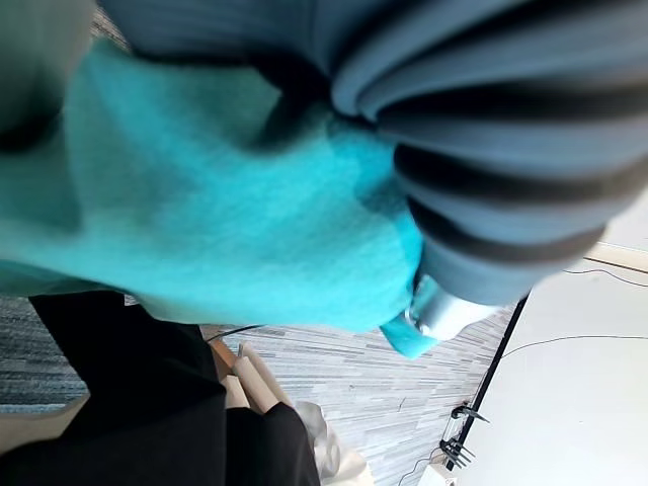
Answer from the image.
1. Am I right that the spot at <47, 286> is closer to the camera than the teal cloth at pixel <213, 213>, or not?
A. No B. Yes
A
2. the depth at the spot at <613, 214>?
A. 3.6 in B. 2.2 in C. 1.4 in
B
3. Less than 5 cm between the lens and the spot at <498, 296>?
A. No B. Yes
A
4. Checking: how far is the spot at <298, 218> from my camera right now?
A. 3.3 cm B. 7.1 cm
B
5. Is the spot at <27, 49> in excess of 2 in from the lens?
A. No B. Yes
B
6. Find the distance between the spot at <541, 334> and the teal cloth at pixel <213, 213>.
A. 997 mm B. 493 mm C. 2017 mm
C
